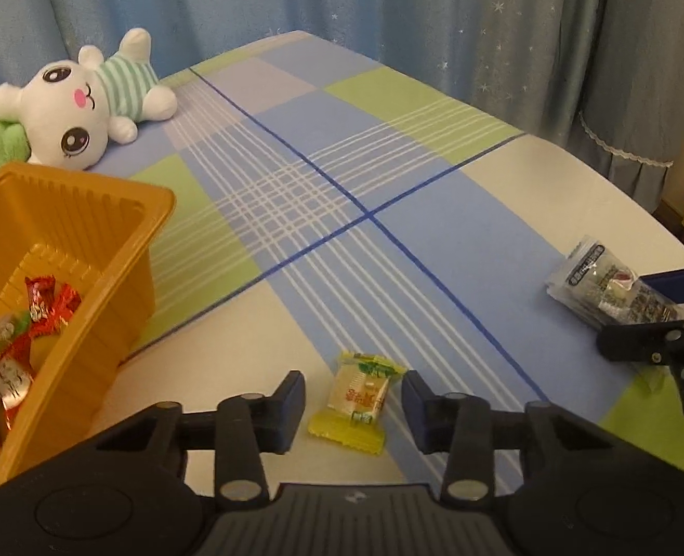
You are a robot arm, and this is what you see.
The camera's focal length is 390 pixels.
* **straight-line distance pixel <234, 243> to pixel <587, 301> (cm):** 20.2
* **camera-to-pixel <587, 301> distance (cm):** 16.4
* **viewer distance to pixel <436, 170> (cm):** 25.6
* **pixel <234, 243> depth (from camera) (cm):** 23.2
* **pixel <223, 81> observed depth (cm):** 39.6
